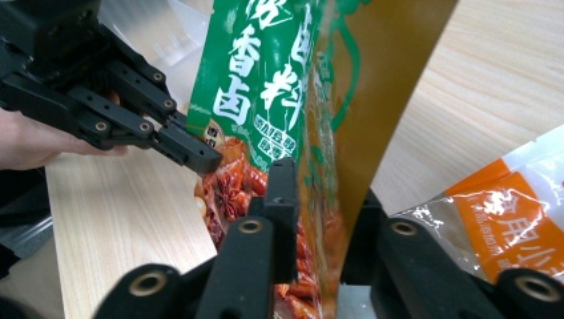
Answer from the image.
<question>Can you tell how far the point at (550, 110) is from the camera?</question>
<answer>It's about 21.3 centimeters away.</answer>
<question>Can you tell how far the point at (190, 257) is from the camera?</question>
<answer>It's about 22.2 centimeters away.</answer>
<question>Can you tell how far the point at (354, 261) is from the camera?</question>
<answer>It's about 7.9 centimeters away.</answer>
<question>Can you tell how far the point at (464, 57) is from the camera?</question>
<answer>It's about 26.4 centimeters away.</answer>
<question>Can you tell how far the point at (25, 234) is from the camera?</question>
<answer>It's about 114.9 centimeters away.</answer>
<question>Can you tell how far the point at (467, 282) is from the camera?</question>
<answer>It's about 5.3 centimeters away.</answer>
